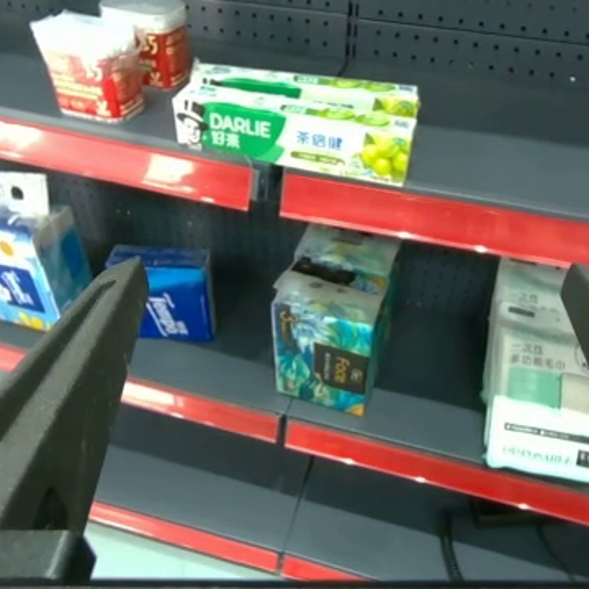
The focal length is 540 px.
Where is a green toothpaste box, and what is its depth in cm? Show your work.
Pixel: (288, 131)
Endpoints: (173, 113), (409, 152)
Span in the image = sqrt((409 - 173)**2 + (152 - 113)**2) = 239 px
Actual span ~ 21.8 cm
Depth = focal length * actual span / span in the image = 540 * 21.8 / 239 = 49.3 cm
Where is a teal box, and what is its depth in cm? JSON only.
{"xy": [26, 254], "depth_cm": 76.4}
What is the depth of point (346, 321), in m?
0.657
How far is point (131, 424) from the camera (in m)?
1.185
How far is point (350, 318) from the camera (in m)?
0.657
